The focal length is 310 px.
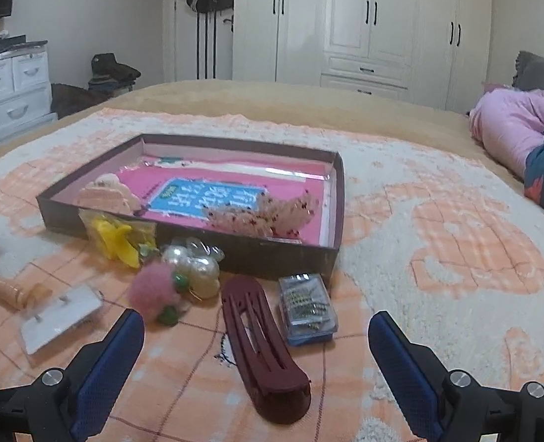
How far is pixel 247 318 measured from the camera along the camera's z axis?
192mm

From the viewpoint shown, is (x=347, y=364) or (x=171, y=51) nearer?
(x=347, y=364)

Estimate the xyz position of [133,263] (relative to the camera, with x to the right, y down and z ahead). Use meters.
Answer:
(-0.106, 0.032, 0.217)

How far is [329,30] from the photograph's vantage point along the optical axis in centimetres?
221.2

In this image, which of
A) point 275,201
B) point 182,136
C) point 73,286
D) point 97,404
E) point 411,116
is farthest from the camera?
point 411,116

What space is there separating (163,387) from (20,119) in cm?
168.1

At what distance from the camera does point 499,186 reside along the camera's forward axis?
473 mm

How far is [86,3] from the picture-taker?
63.01 inches

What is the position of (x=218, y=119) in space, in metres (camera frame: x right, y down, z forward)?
(-0.118, -0.229, 0.655)

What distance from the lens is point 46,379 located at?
2.23 inches

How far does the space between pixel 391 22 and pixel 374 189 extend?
8.318 ft

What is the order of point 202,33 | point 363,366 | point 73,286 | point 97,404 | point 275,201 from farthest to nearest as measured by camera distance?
point 202,33, point 275,201, point 73,286, point 363,366, point 97,404

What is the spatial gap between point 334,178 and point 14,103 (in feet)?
5.327

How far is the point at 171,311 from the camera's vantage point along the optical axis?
182mm

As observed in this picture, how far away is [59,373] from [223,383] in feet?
0.344

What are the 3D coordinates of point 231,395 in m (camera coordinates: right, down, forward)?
(-0.021, 0.092, 0.141)

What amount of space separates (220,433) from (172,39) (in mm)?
3666

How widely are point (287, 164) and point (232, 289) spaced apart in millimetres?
246

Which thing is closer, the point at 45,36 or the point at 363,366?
the point at 363,366

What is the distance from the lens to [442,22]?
6.363ft

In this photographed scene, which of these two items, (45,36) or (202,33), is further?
(202,33)

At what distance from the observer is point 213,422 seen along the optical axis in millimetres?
125

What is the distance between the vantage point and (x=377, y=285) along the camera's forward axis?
228 millimetres
